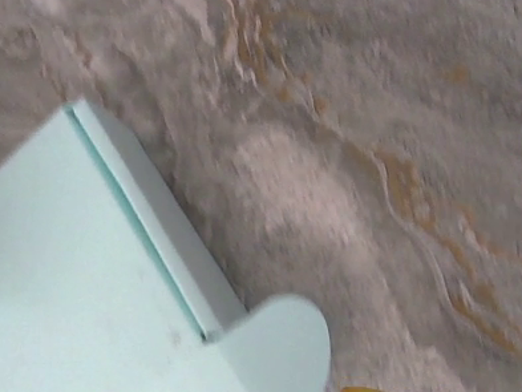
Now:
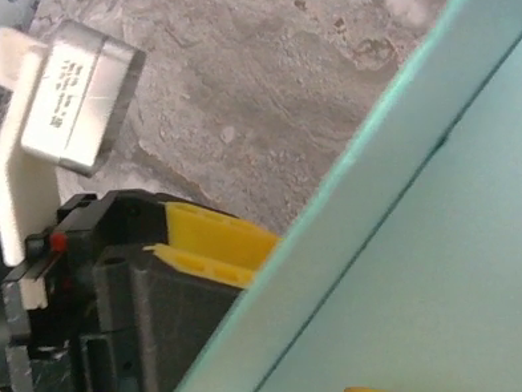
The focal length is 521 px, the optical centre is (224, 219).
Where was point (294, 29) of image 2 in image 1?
out of view
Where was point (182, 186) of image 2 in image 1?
out of view
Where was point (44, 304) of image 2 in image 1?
out of view
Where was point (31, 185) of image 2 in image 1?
out of view
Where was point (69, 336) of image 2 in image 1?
out of view
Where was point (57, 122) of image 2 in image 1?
out of view
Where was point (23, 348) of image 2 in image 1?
out of view
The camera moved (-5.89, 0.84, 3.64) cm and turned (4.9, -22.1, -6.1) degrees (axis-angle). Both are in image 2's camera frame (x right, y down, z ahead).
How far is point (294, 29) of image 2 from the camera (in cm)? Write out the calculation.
Match in image 1: out of view, so can't triangulate
Depth ≈ 28.6 cm
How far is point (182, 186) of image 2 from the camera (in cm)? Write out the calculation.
Match in image 1: out of view, so can't triangulate
Depth ≈ 32.0 cm
